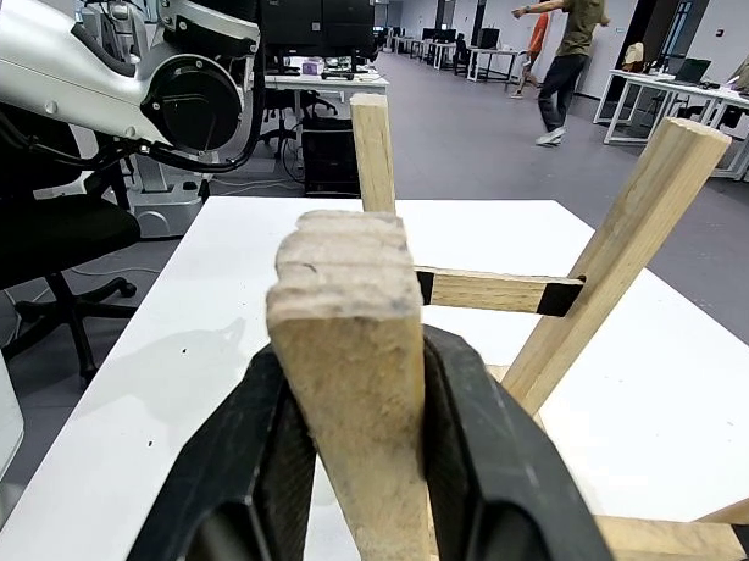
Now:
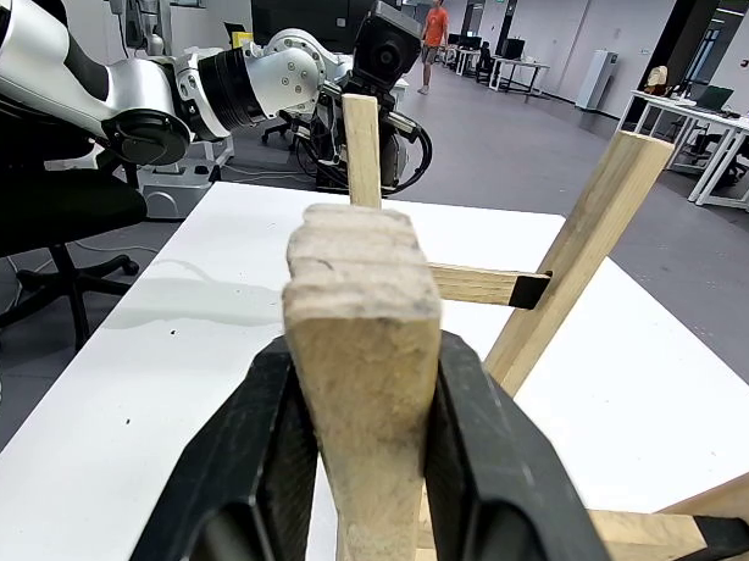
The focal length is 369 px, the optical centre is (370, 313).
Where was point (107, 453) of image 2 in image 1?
[133, 476]
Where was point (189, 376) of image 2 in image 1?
[205, 392]
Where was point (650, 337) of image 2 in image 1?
[655, 313]
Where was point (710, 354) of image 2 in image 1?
[715, 325]
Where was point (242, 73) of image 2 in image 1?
moved
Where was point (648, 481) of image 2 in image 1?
[667, 456]
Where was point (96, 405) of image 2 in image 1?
[117, 430]
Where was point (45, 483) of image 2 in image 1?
[75, 512]
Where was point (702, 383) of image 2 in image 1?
[710, 355]
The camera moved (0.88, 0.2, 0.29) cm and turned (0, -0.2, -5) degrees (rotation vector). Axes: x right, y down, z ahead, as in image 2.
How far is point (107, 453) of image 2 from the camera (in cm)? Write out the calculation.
Match in image 1: (133, 476)
Lens distortion: small
Without the rotation = (133, 476) rotated by (0, 0.2, 5) degrees = (122, 454)
Shift in x = 122 − 107 = 15 px
Pixels from centre = 122 − 370 = -248 px
Depth = (focal length × move right − pixels from centre × move ahead) / shift = (369 × 0.88 − (-248) × 0.29) / 15 = (324.72 − (-71.92)) / 15 = 396.64 / 15 = 26.4 cm
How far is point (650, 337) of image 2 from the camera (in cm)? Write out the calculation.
Match in image 1: (655, 313)
Lens distortion: small
Without the rotation = (655, 313) rotated by (0, 0.2, 5) degrees = (656, 338)
Shift in x = 656 − 650 = 6 px, too small to triangulate
Estimated depth ≈ 43.3 cm
